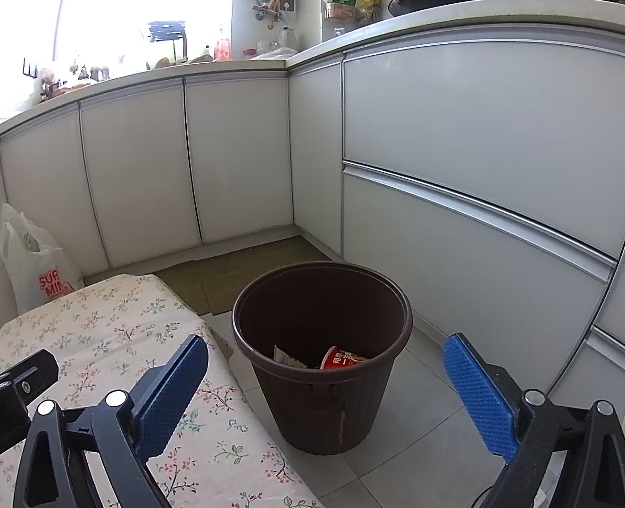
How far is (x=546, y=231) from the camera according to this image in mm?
334

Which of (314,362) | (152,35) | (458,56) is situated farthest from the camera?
(152,35)

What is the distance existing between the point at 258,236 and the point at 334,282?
766 millimetres

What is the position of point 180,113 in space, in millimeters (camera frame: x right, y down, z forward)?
(-472, -495, 872)

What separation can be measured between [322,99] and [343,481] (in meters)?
0.980

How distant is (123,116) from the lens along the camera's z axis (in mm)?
773

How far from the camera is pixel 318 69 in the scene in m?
0.799

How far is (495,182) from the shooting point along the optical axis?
1.332 ft

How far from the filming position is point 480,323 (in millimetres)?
498

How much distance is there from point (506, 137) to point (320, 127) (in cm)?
62.7

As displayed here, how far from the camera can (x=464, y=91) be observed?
0.405 m

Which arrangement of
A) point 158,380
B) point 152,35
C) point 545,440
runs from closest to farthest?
point 545,440 < point 158,380 < point 152,35

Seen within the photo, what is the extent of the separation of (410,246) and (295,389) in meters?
0.440

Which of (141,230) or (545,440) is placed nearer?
(545,440)

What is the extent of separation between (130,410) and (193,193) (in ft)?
3.502

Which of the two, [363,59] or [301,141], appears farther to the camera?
[301,141]

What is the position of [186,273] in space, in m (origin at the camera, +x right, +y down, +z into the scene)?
(-0.494, 0.076, 1.062)

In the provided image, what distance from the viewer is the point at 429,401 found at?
21.11 inches

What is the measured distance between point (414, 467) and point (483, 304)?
1.105ft

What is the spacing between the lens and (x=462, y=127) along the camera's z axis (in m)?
0.434

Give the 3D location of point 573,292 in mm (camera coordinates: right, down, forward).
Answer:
(394, 57, 306)

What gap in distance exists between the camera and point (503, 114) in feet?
1.160

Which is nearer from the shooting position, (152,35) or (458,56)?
(458,56)
